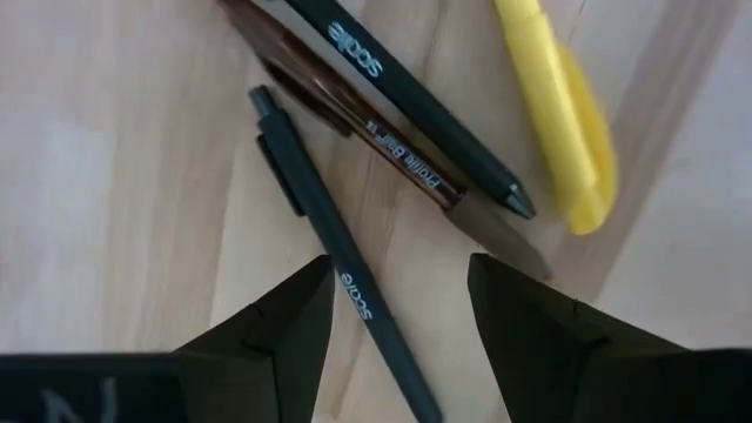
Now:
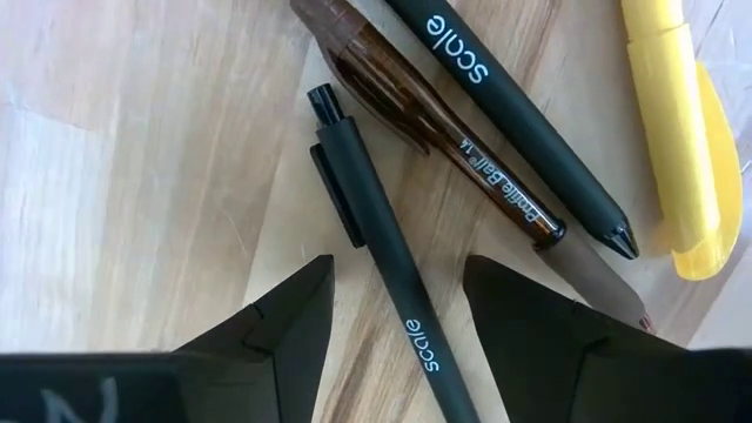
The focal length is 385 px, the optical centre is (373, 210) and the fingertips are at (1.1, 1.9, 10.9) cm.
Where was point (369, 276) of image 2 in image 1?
[310, 239]
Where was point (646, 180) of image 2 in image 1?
[535, 148]
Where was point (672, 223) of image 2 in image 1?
[559, 184]
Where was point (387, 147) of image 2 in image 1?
[317, 134]
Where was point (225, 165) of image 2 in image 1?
[194, 155]
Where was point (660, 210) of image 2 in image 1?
[551, 174]
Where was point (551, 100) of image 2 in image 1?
[448, 88]
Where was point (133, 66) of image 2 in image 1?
[122, 75]
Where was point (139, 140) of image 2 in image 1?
[131, 137]
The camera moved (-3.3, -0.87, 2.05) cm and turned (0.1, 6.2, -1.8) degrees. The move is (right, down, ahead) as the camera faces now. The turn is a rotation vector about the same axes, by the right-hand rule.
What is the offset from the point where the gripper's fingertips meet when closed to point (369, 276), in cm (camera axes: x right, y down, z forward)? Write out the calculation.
Same point in image 1: (310, 239)
Lens distortion: small
With the camera's turn undone = (310, 239) rotated by (-0.1, -6.2, 1.8) degrees = (265, 238)
Disparity in x = 265 - 369 = -104 px
Pixels from centre = 265 - 373 = -108 px
Depth = (focal length * move right - pixels from centre * move ahead) / disparity = (385 * (-3.3) - (-108) * 2.05) / (-104) = (-1270.5 - (-221.4)) / (-104) = -1049.1 / (-104) = 10.1 cm
Right of the camera = (x - centre x) * depth / focal length = (369 - 373) * 10.1 / 385 = -0.1 cm
Down from the camera = (y - centre y) * depth / focal length = (276 - 210) * 10.1 / 385 = 1.7 cm
From the fingertips = (right, down, depth) - fingertips = (-0.1, 1.7, 10.1) - (1.1, 1.9, 10.9) = (-1.2, -0.2, -0.8) cm
Is that point where the fingertips would close? yes
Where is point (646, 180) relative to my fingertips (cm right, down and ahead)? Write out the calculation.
Same point in image 1: (535, 148)
Lens distortion: small
With the camera's turn undone = (535, 148) rotated by (-0.1, -6.2, 1.8) degrees = (490, 155)
Disparity in x = 490 - 646 = -156 px
Pixels from centre = 490 - 373 = 117 px
Depth = (focal length * move right - pixels from centre * move ahead) / disparity = (385 * (-3.3) - 117 * 2.05) / (-156) = (-1270.5 - 239.85) / (-156) = -1510.35 / (-156) = 9.7 cm
Right of the camera = (x - centre x) * depth / focal length = (646 - 373) * 9.7 / 385 = 6.9 cm
Down from the camera = (y - centre y) * depth / focal length = (180 - 210) * 9.7 / 385 = -0.8 cm
From the fingertips = (right, down, depth) - fingertips = (6.9, -0.8, 9.7) - (1.1, 1.9, 10.9) = (5.8, -2.7, -1.2) cm
Is that point where the fingertips would close? no
